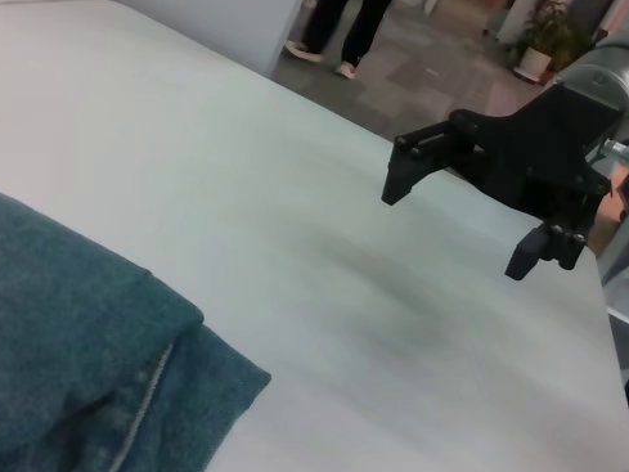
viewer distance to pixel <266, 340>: 41 centimetres
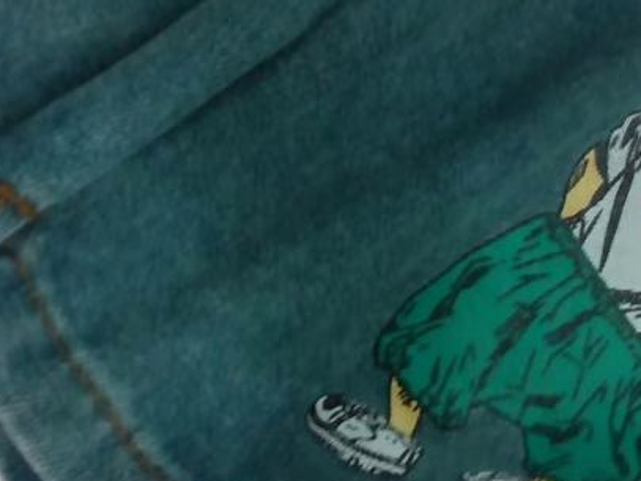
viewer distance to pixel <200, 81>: 19 centimetres
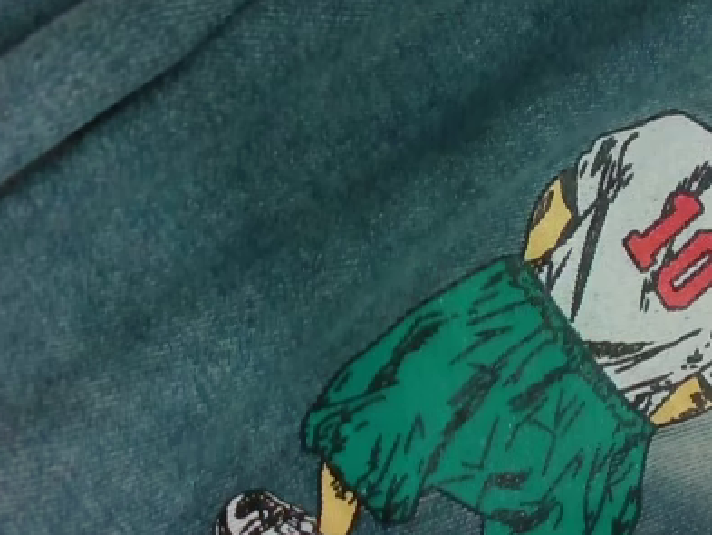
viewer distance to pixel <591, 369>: 21 centimetres
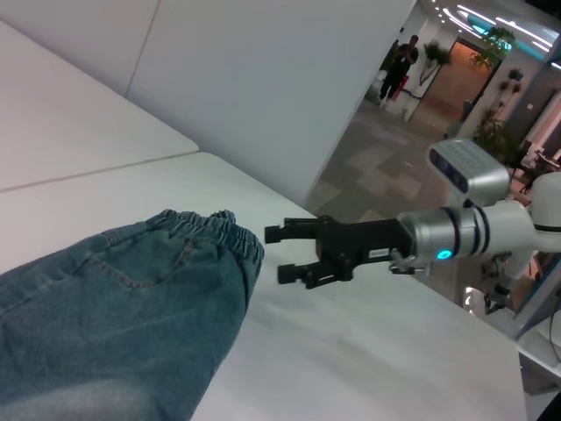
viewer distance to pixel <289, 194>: 94 centimetres
